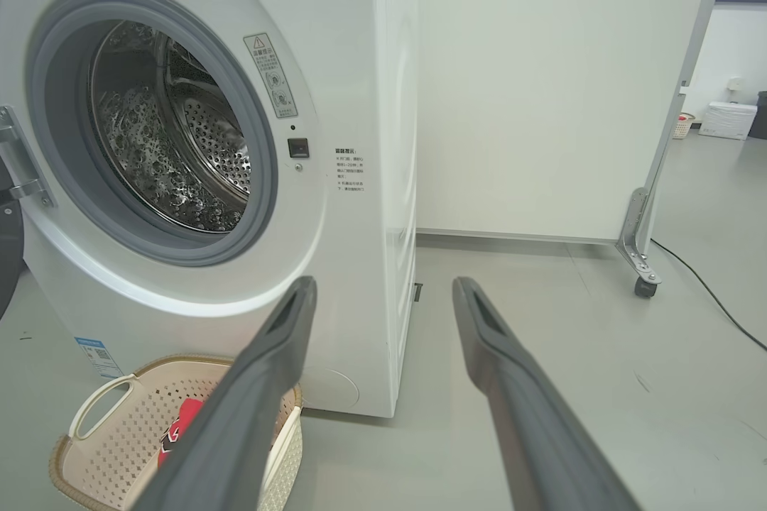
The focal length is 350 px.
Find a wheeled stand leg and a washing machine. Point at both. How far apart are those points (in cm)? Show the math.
Wheeled stand leg: pixel (628, 243), depth ≈ 92.2 cm
Washing machine: pixel (106, 157), depth ≈ 50.0 cm
Difference across the image ≈ 108.2 cm
Depth difference = 92.2 - 50.0 = 42.2 cm
Total distance = √(difference across the image² + depth difference²) = √(108.2² + 42.2²) = 116.1 cm
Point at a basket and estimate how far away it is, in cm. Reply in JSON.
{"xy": [104, 458], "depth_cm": 45.8}
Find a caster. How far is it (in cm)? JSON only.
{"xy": [646, 288], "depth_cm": 81.7}
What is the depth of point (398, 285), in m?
0.512
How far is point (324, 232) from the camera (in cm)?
39.0
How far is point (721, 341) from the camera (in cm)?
69.4
